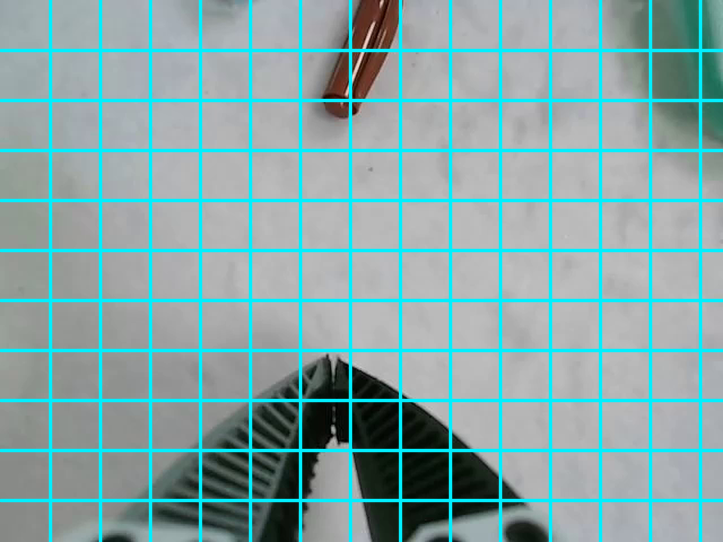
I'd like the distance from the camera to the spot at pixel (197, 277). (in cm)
That's 14.8 centimeters.
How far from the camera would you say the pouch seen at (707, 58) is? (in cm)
14.8 centimeters, roughly.
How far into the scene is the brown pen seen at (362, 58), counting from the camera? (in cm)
The brown pen seen at (362, 58) sits about 15.3 centimeters away.
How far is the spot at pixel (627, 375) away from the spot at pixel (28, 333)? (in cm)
Around 16.8 centimeters, point to point.
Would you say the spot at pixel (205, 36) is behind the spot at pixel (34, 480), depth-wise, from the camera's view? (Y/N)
Y
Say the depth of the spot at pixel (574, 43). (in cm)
Somewhere near 15.9 centimeters.
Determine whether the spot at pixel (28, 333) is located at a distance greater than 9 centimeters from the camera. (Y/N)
Y
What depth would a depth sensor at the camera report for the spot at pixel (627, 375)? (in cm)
14.0 centimeters, roughly.
